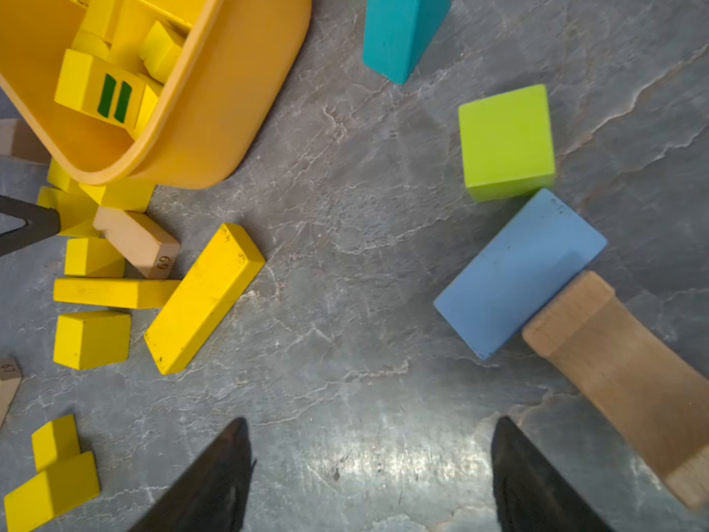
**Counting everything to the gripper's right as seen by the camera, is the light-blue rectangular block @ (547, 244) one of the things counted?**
Yes

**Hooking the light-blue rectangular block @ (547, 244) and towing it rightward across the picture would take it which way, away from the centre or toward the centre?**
Away from the centre

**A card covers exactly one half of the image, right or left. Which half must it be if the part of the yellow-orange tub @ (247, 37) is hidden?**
Left

